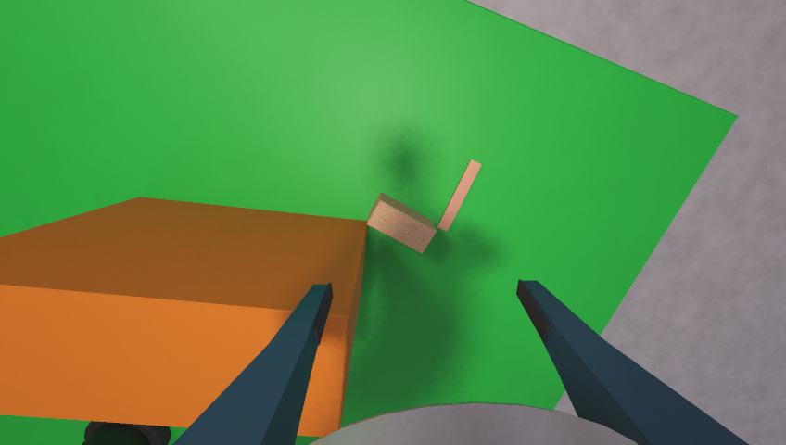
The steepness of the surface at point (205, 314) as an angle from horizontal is 0°.
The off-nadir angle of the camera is 17°.
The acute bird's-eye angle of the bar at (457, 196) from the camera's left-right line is 66°.
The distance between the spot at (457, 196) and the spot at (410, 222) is 6.3 cm.
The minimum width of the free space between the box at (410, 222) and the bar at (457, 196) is 0.8 cm.
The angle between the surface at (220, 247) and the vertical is 0°.
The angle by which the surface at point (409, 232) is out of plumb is 90°.
